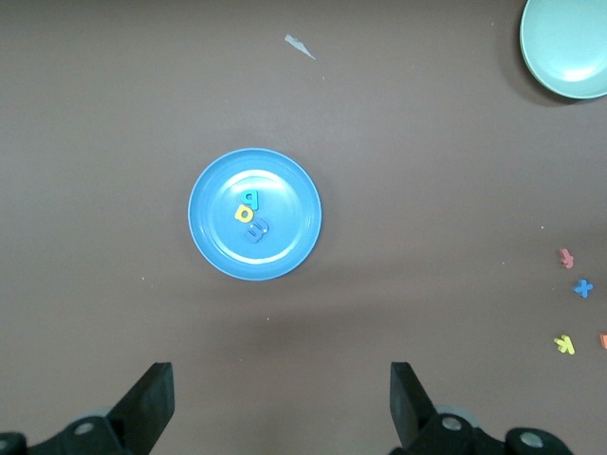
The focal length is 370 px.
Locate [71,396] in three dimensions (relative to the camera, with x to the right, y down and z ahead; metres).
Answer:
(-0.382, 0.268, 0.592)

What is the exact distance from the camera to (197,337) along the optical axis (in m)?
0.588

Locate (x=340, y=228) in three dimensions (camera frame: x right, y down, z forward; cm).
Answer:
(5.3, -0.4, 57.8)

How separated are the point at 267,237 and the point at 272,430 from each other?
1.067 feet

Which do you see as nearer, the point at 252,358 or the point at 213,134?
the point at 213,134

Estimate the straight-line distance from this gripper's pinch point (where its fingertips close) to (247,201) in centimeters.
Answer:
41.7

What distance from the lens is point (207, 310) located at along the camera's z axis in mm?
584

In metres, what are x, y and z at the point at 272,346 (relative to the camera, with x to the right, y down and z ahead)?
(-0.055, 0.185, 0.593)

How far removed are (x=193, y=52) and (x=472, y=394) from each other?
0.706 metres

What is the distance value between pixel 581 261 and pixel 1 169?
36.39 inches

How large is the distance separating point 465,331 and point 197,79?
580mm

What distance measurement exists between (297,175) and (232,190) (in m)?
0.100

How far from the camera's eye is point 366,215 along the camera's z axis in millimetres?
577

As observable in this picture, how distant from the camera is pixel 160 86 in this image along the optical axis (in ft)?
1.793

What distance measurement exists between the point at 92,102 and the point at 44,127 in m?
0.082

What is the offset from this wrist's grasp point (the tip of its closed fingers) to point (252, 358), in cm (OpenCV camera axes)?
(-7.7, 14.4, 43.0)

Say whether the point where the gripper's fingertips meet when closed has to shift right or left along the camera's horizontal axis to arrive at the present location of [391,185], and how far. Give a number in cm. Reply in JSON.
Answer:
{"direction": "right", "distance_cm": 14.2}

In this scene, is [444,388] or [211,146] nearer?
[211,146]

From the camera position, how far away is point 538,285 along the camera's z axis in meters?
0.598

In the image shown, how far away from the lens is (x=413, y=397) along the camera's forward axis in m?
0.120

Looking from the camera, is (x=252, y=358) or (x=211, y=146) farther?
(x=252, y=358)

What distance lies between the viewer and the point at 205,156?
56.0 cm

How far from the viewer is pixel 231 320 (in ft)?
1.925

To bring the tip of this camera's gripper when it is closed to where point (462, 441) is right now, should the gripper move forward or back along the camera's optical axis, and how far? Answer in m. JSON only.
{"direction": "back", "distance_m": 0.068}

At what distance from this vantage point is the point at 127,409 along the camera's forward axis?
0.375ft
